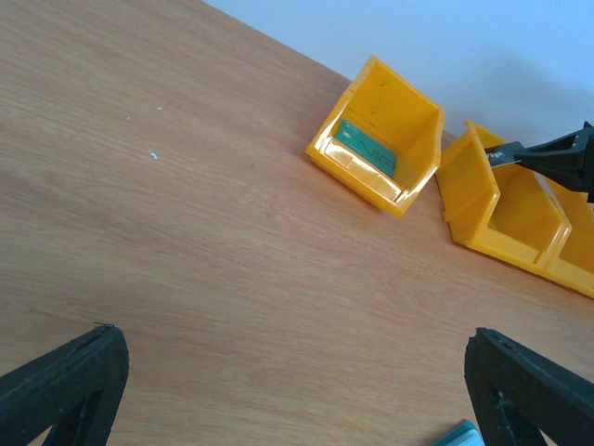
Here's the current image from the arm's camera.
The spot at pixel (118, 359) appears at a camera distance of 3.5 inches.
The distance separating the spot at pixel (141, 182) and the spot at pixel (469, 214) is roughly 14.0 inches.
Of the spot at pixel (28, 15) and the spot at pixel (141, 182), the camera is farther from the spot at pixel (28, 15).
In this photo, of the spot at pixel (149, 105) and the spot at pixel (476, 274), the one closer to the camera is the spot at pixel (149, 105).
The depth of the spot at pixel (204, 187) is 12.2 inches.
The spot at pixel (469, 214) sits 16.8 inches from the camera.
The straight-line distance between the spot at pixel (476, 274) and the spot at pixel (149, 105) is 15.8 inches.
